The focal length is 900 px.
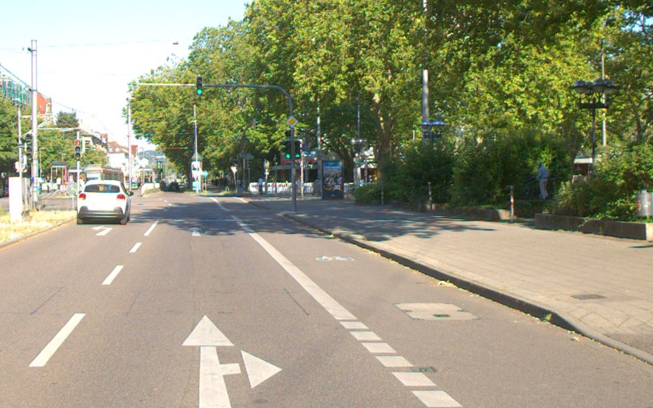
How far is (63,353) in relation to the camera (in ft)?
27.1

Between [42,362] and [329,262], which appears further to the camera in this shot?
[329,262]

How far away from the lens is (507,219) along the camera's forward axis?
91.6 ft

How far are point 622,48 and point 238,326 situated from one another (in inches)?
2818

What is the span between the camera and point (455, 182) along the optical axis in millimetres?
31760

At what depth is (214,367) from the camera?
7759 mm

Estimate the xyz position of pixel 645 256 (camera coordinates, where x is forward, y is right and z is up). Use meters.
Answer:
(16.29, 5.56, -0.86)

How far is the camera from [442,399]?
22.5 ft

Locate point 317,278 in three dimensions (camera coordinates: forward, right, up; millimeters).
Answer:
(15410, -164, -1205)

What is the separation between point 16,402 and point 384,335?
4.32 m

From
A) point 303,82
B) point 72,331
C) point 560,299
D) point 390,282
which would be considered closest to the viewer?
point 72,331

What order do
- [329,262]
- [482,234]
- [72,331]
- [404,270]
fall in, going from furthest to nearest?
[482,234] → [329,262] → [404,270] → [72,331]

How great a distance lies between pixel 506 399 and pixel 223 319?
177 inches

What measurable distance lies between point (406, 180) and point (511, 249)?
18.7 meters

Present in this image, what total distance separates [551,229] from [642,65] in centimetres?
5191

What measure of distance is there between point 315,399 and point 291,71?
167ft

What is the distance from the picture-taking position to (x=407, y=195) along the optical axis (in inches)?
1468

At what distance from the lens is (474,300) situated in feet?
42.5

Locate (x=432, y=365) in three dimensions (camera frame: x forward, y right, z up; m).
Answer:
(8.16, 0.93, -1.37)

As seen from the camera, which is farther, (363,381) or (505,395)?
(363,381)

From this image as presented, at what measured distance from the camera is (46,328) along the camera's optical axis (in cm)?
975

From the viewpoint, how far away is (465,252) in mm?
18608

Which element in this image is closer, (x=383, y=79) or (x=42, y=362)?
(x=42, y=362)
